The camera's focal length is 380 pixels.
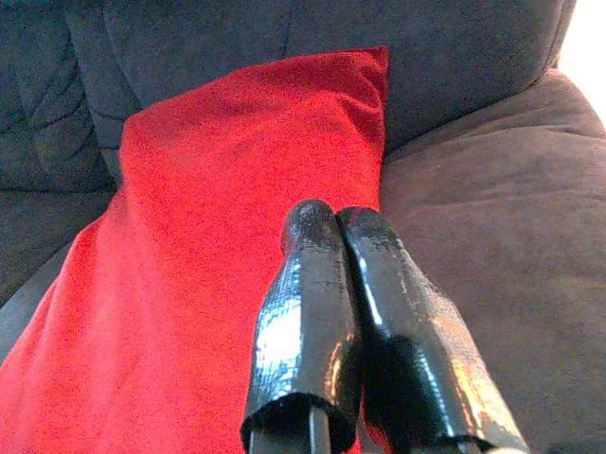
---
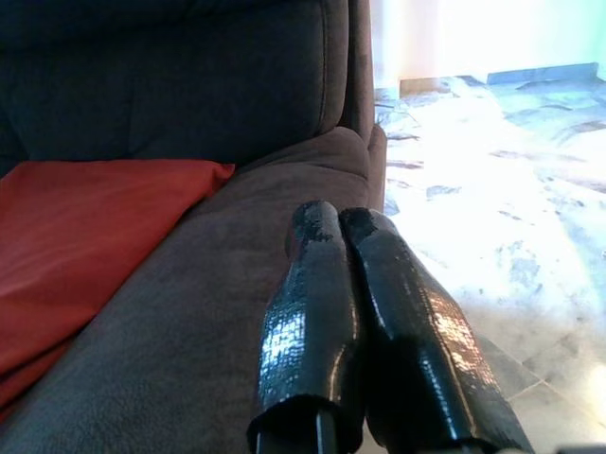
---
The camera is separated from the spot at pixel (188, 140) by 538 mm.
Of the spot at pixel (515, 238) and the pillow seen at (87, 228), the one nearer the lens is the pillow seen at (87, 228).
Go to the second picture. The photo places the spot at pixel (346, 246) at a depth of 73 mm.
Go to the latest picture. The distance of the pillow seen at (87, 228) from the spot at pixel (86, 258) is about 49 mm.
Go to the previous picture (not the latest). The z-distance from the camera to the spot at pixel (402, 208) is 359 mm.
